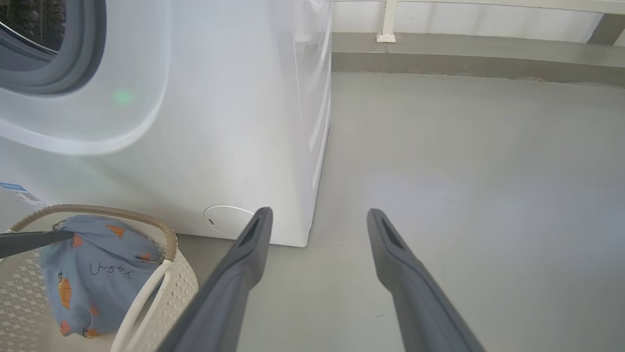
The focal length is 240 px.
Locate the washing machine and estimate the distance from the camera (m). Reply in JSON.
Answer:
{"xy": [220, 122], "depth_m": 0.224}

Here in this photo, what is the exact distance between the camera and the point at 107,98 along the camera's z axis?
0.803ft

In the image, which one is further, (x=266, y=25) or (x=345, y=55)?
(x=345, y=55)

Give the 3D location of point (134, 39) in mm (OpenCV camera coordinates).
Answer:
(-153, -117, 195)

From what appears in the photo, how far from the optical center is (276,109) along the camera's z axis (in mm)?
206

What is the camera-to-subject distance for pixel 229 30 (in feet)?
0.535

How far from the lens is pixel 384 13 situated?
0.815 m

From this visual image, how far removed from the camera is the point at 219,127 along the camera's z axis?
0.228m

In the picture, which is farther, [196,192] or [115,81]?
[196,192]

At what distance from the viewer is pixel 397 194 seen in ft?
1.604

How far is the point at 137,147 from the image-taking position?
0.266 meters

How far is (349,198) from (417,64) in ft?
2.010

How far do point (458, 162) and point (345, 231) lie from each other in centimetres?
32.3

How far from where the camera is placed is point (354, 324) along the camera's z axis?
334 millimetres

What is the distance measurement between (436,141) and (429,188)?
0.549ft

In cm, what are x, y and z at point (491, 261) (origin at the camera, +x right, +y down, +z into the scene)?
(29.3, 14.0, 38.3)

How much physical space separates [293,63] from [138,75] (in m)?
0.150
